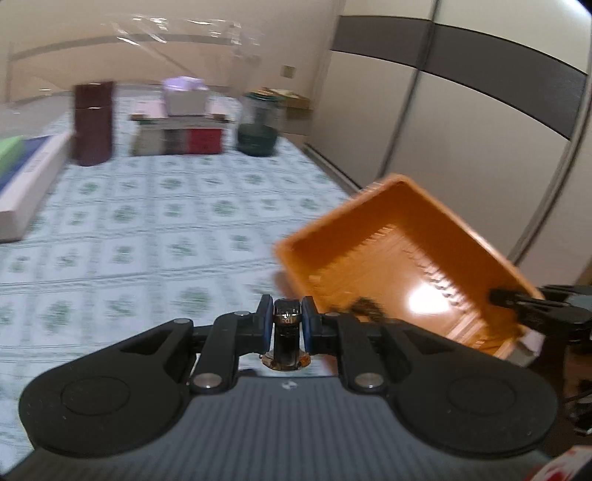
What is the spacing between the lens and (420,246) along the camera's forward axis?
347 millimetres

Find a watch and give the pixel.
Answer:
(285, 333)

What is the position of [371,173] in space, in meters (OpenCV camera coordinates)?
(0.486, -0.358, 1.554)

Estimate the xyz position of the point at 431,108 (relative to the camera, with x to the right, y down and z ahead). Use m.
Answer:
(0.698, -0.614, 1.128)

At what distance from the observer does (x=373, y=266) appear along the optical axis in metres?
0.354

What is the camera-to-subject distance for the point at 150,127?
53.1 cm

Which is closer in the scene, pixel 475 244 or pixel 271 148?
pixel 475 244

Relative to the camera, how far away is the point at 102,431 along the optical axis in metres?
0.035

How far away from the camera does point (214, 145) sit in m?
0.629

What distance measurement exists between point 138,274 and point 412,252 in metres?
0.356

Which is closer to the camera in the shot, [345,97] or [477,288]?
[477,288]

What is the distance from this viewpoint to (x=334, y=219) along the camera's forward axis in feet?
1.132

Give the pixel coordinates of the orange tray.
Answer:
(407, 229)

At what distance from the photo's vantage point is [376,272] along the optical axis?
1.136 feet

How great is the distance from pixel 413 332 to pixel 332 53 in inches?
83.11

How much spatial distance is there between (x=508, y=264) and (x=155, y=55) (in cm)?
183.4

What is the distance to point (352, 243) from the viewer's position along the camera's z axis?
370mm

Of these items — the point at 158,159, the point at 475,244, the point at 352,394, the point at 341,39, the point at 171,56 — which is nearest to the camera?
the point at 352,394

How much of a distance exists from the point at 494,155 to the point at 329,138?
46.96 inches
